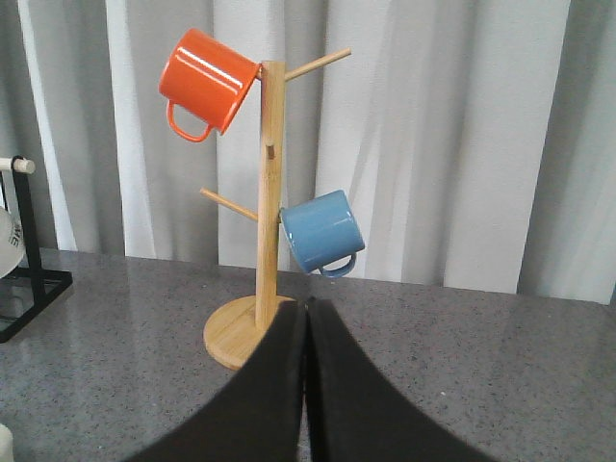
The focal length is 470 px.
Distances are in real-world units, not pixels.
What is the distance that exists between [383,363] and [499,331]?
0.528ft

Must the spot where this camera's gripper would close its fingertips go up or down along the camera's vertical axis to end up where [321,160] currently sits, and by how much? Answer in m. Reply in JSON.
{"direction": "up", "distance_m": 0.109}

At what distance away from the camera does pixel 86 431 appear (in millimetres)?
396

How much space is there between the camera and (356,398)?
0.237ft

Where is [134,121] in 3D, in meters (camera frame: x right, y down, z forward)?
(-0.216, -0.124, 0.602)

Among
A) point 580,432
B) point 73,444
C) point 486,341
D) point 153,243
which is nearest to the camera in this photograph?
point 73,444

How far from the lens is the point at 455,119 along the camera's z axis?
582mm

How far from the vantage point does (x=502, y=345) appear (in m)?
0.534

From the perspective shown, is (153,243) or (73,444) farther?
(153,243)

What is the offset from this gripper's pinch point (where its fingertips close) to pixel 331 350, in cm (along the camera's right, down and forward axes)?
(0.2, -0.7, -2.7)

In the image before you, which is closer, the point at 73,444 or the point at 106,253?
the point at 73,444

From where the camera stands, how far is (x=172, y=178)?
2.166 ft

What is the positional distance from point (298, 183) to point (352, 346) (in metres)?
0.560

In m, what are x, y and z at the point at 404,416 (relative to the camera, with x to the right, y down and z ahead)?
(0.014, 0.027, 0.066)

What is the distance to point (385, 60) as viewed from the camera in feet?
1.789

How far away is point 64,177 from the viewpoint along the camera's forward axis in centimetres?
65.6

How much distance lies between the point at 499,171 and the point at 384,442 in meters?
0.572

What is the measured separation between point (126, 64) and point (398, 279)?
0.446 meters

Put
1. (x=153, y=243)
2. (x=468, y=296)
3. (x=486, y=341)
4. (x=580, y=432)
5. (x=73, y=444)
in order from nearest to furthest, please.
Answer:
(x=73, y=444), (x=580, y=432), (x=486, y=341), (x=468, y=296), (x=153, y=243)

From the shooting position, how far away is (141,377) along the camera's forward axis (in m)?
0.458

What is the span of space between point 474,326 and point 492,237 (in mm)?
122

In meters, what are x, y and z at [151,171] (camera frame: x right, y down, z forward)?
(-0.205, -0.064, 0.637)

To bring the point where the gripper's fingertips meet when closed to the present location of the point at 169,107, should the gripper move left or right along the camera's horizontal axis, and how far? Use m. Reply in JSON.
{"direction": "left", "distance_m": 0.126}

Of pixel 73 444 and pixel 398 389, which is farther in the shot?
pixel 398 389

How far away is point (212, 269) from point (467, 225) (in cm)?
35.0

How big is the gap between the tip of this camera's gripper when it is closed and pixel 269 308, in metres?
0.402

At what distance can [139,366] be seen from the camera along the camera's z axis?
47.2 centimetres
